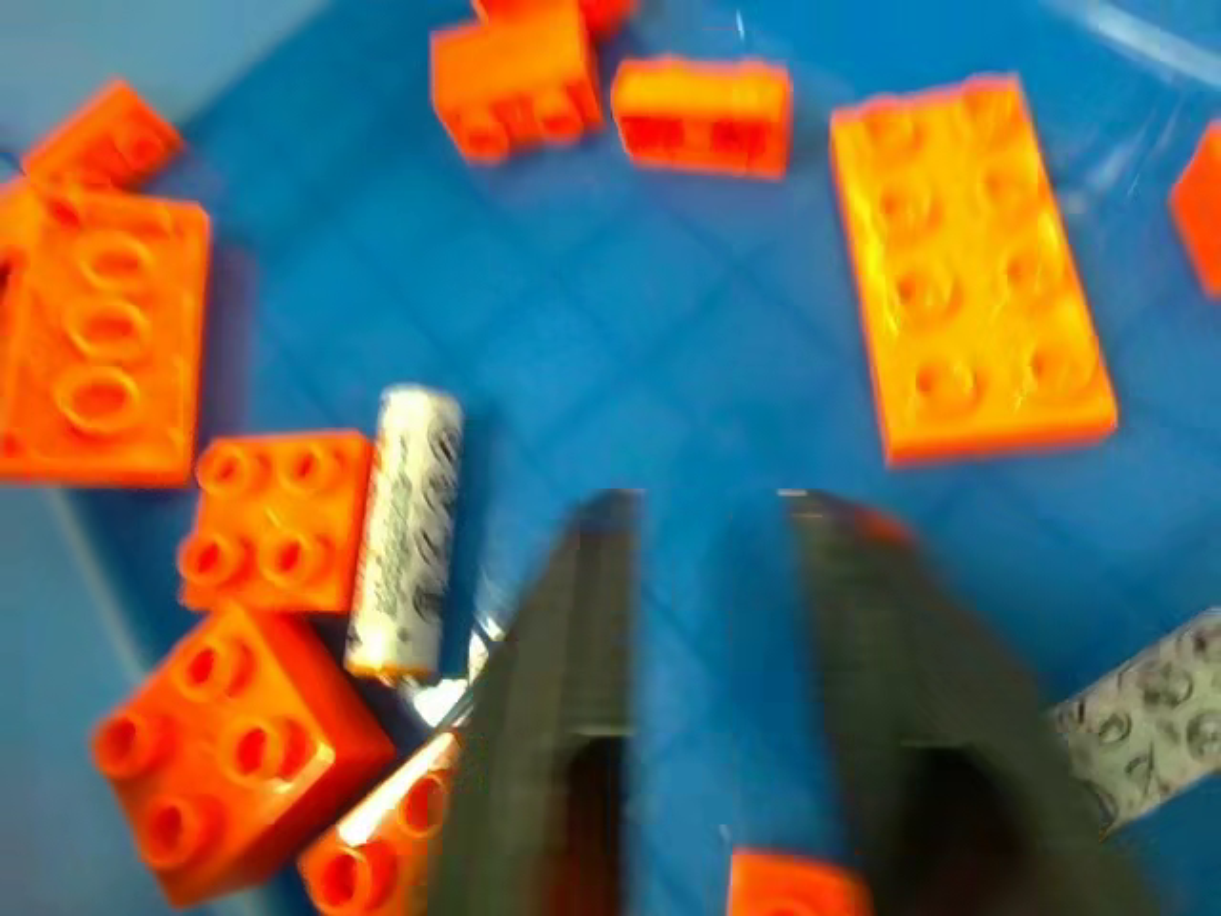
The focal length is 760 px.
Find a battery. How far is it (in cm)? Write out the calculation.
Position in the image: (392, 647)
Endpoints: (388, 681), (429, 390)
Apparent span = sqrt((429 - 388)**2 + (681 - 390)**2) = 294 px
Actual span ~ 5.1 cm
Distance from the camera = focal length * actual span / apparent span = 760 * 5.1 / 294 = 13.2 cm
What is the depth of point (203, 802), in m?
0.109
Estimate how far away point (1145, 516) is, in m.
0.113
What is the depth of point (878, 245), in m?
0.125
